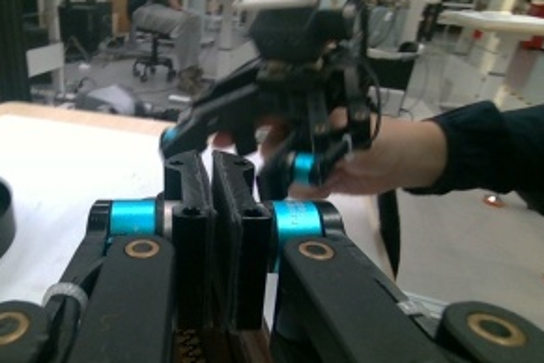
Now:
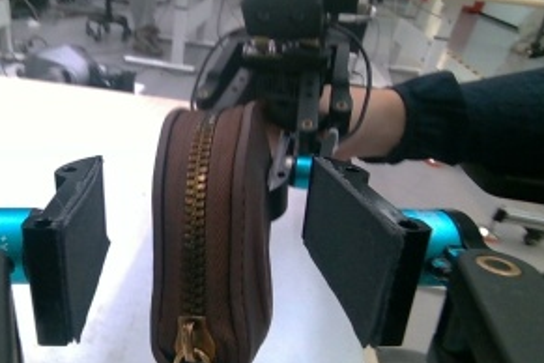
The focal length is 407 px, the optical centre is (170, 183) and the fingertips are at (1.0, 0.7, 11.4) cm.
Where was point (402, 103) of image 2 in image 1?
[443, 135]
